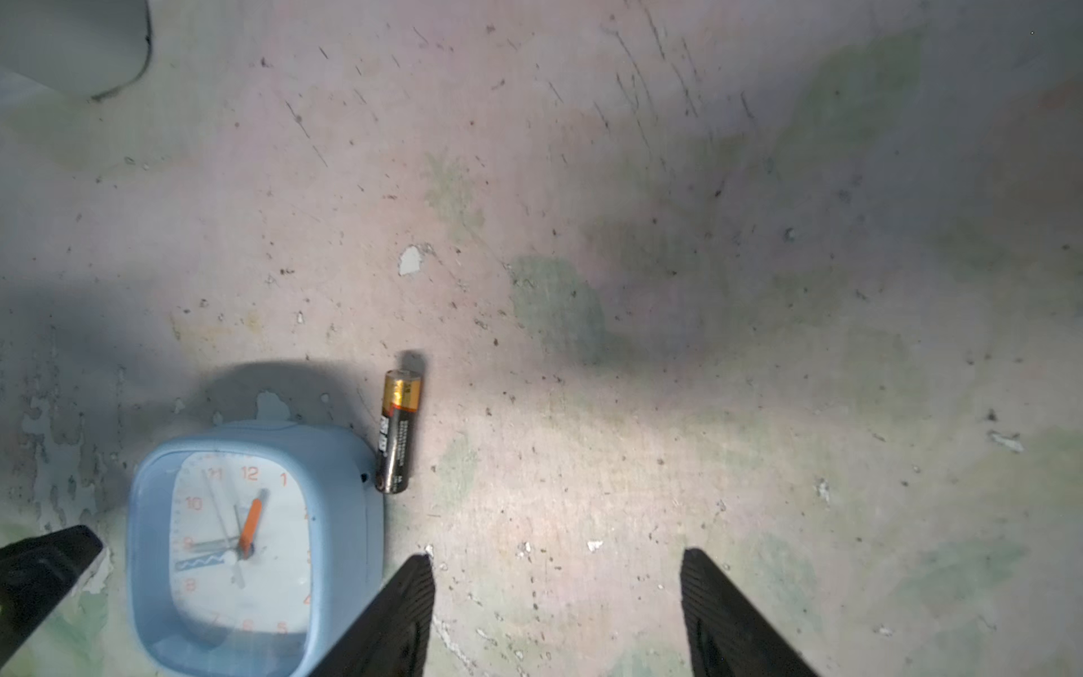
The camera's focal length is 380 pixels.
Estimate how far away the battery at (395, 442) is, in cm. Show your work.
Actual size ~ 5.0 cm
Opposite edges: (390, 493), (404, 369)
Apparent size = sqrt((404 - 390)**2 + (493 - 369)**2) = 125 px
Depth = focal length * actual size / apparent size = 380 * 5.0 / 125 = 15.2 cm
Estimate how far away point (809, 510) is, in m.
0.146
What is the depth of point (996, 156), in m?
0.123
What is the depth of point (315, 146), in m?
0.162
